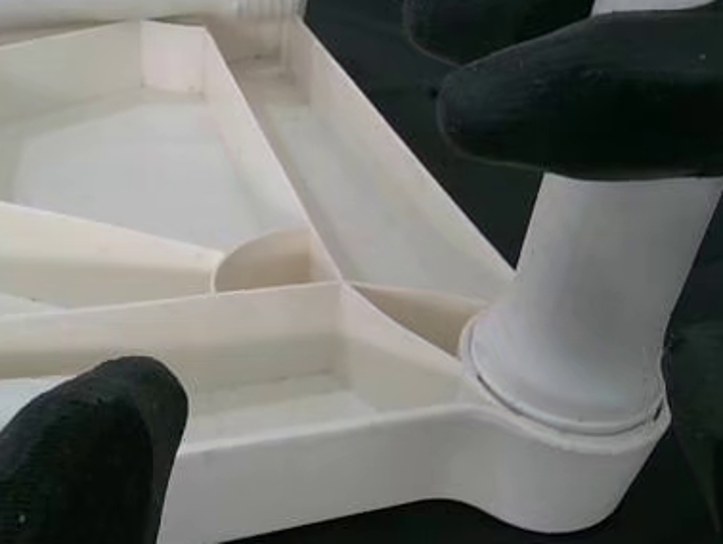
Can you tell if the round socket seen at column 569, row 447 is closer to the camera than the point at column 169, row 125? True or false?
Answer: True
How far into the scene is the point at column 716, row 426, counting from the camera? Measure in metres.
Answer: 0.085
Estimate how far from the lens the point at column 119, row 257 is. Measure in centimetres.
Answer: 25.5
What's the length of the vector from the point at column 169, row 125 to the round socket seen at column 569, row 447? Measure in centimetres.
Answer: 25.3
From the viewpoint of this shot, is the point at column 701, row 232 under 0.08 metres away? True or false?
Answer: False
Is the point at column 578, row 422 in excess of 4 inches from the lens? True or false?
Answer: True
